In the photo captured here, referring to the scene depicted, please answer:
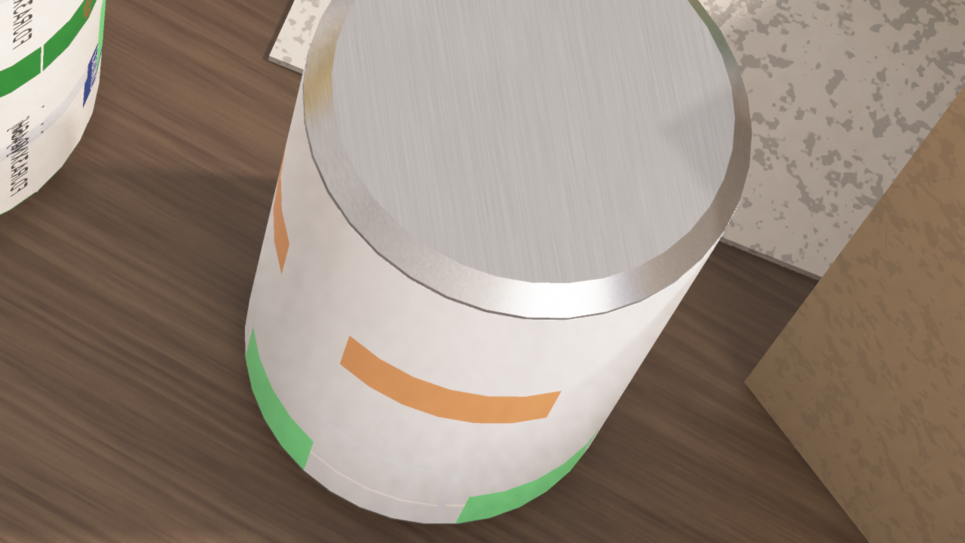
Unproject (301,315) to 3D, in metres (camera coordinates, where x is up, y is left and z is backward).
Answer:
(-0.008, 0.031, -0.425)

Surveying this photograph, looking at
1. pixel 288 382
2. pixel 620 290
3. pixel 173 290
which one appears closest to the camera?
pixel 620 290

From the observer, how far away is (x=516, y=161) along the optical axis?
15.29 inches

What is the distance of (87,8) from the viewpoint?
444mm

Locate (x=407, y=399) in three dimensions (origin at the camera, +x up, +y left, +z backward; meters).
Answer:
(-0.022, 0.013, -0.420)

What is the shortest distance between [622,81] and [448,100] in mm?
29

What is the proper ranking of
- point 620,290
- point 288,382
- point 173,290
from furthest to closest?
point 173,290 → point 288,382 → point 620,290

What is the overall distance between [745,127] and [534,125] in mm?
36

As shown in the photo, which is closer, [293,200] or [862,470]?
[293,200]

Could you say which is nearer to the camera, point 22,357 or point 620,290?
point 620,290

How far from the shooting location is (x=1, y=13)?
411mm

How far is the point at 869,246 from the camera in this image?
43.4 centimetres

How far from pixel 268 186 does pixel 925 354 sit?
14.2cm

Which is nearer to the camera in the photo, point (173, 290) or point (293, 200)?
point (293, 200)

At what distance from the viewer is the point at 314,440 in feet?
1.500

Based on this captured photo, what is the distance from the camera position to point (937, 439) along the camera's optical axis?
0.449 m

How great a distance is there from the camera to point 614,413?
495 millimetres

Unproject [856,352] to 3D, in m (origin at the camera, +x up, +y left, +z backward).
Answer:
(-0.015, -0.070, -0.457)

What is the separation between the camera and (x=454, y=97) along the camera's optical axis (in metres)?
0.391

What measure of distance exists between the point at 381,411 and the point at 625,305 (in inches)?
2.44

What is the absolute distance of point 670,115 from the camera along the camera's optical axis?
39.7cm

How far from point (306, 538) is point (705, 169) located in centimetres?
12.5

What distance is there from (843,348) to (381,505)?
9.2cm
